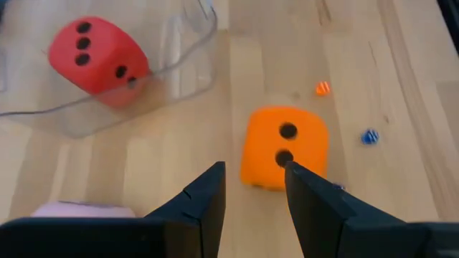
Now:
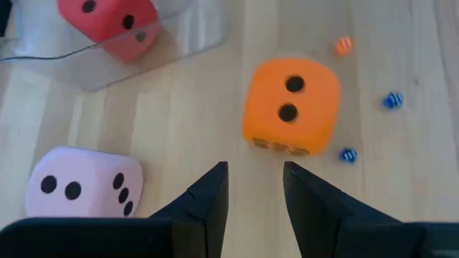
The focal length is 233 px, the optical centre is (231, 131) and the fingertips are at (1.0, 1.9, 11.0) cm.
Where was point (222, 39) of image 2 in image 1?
[212, 85]
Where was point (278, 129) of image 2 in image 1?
[276, 174]
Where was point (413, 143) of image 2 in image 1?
[392, 176]
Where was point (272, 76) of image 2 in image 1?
[267, 124]
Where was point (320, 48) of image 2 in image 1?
[302, 90]
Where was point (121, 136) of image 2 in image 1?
[112, 183]
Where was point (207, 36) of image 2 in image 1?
[197, 83]
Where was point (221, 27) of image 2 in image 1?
[211, 76]
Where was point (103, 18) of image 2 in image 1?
[97, 71]
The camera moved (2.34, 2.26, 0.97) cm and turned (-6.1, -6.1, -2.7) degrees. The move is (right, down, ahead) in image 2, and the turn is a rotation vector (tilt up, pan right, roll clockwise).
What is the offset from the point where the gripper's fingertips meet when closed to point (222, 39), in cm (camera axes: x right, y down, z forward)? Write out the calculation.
Match in image 1: (212, 85)
Lens distortion: small
Without the rotation = (212, 85) rotated by (6.1, 6.1, 2.7) degrees = (240, 58)
Shift in y = 58 - 39 = 19 px
Pixels from centre = 58 - 131 = -73 px
Depth = (focal length * move down - pixels from centre * move ahead) / shift = (233 * 2.26 - (-73) * 0.97) / 19 = (526.58 - (-70.81)) / 19 = 597.39 / 19 = 31.4 cm
Right of the camera = (x - centre x) * depth / focal length = (222 - 231) * 31.4 / 233 = -1.2 cm
Down from the camera = (y - centre y) * depth / focal length = (39 - 131) * 31.4 / 233 = -12.4 cm
From the fingertips = (right, down, depth) - fingertips = (-1.2, -12.4, 31.4) - (1.0, 1.9, 11.0) = (-2.2, -14.3, 20.4) cm
Would closing now pinch that exact spot? no
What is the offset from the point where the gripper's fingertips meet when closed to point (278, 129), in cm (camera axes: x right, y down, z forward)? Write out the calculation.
Match in image 1: (276, 174)
Lens distortion: small
Without the rotation = (276, 174) rotated by (6.1, 6.1, 2.7) degrees = (300, 152)
Shift in y = 152 - 129 = 23 px
Pixels from centre = 152 - 131 = 21 px
Depth = (focal length * move down - pixels from centre * move ahead) / shift = (233 * 2.26 - 21 * 0.97) / 23 = (526.58 - 20.37) / 23 = 506.21 / 23 = 22.0 cm
Right of the camera = (x - centre x) * depth / focal length = (278 - 231) * 22.0 / 233 = 4.4 cm
Down from the camera = (y - centre y) * depth / focal length = (129 - 131) * 22.0 / 233 = -0.2 cm
From the fingertips = (right, down, depth) - fingertips = (4.4, -0.2, 22.0) - (1.0, 1.9, 11.0) = (3.4, -2.1, 11.0) cm
Would closing now pinch that exact spot? no
